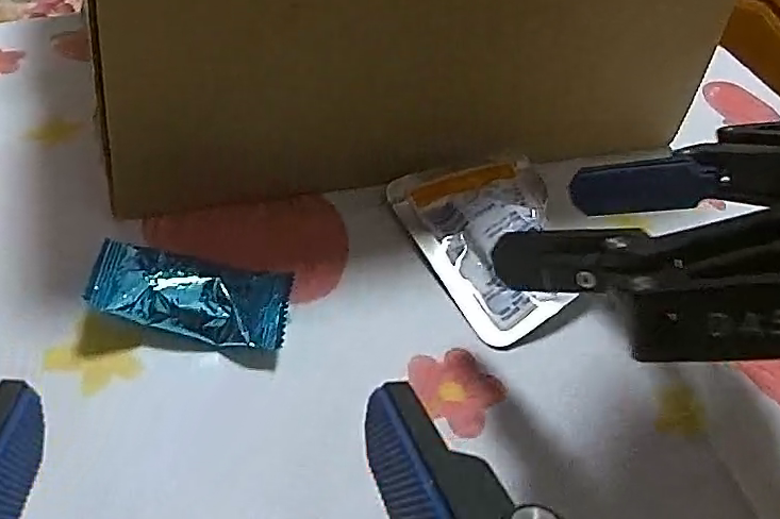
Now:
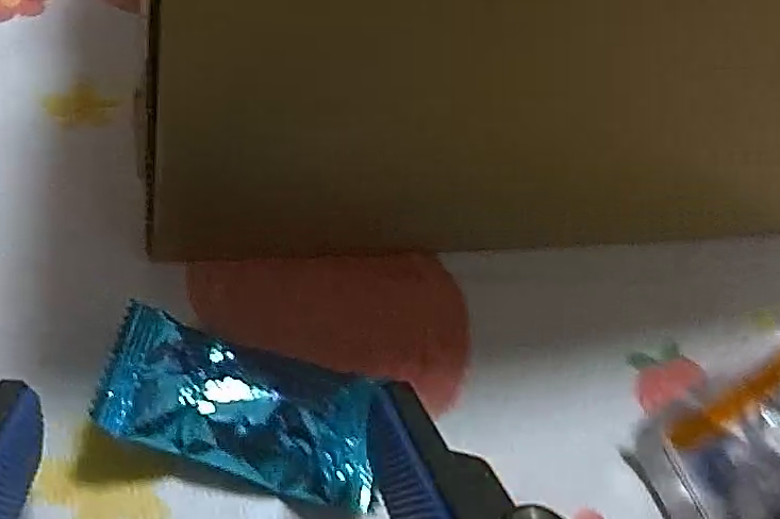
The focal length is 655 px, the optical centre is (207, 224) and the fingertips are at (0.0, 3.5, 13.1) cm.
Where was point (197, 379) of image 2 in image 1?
[153, 277]
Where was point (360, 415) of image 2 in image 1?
[269, 295]
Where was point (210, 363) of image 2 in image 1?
[162, 267]
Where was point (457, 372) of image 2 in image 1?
[338, 268]
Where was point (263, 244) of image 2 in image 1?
[191, 197]
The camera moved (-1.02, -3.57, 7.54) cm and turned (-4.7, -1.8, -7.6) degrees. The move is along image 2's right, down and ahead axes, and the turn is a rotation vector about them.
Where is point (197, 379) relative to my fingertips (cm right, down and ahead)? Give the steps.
Match in image 1: (153, 277)
Lens distortion: small
Corrected for the turn = (153, 277) rotated by (4.7, 1.8, 7.6) degrees = (171, 217)
Disparity in y = 217 − 379 = -162 px
Pixels from centre = 217 − 224 = -7 px
Depth = (focal length × move down − pixels from centre × move ahead) ÷ disparity = (655 × (-3.57) − (-7) × 7.54) ÷ (-162) = (-2338.35 − (-52.78)) ÷ (-162) = -2285.57 ÷ (-162) = 14.1 cm
Right of the camera = (x − centre x) × depth ÷ focal length = (197 − 207) × 14.1 ÷ 655 = -0.2 cm
Down from the camera = (y − centre y) × depth ÷ focal length = (379 − 224) × 14.1 ÷ 655 = 3.3 cm
Offset = (right, down, depth) − fingertips = (-0.2, 3.3, 14.1) − (0.0, 3.5, 13.1) = (-0.2, -0.2, 1.0) cm
Between the fingers? maybe
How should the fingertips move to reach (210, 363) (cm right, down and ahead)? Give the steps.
Match in image 1: (162, 267)
Lens distortion: small
Corrected for the turn = (162, 267) rotated by (4.7, 1.8, 7.6) degrees = (181, 208)
Disparity in y = 208 − 363 = -155 px
Pixels from centre = 208 − 224 = -16 px
Depth = (focal length × move down − pixels from centre × move ahead) ÷ disparity = (655 × (-3.57) − (-16) × 7.54) ÷ (-155) = (-2338.35 − (-120.64)) ÷ (-155) = -2217.71 ÷ (-155) = 14.3 cm
Right of the camera = (x − centre x) × depth ÷ focal length = (210 − 207) × 14.3 ÷ 655 = 0.1 cm
Down from the camera = (y − centre y) × depth ÷ focal length = (363 − 224) × 14.3 ÷ 655 = 3.0 cm
Offset = (right, down, depth) − fingertips = (0.1, 3.0, 14.3) − (0.0, 3.5, 13.1) = (0.1, -0.5, 1.2) cm
Between the fingers? maybe
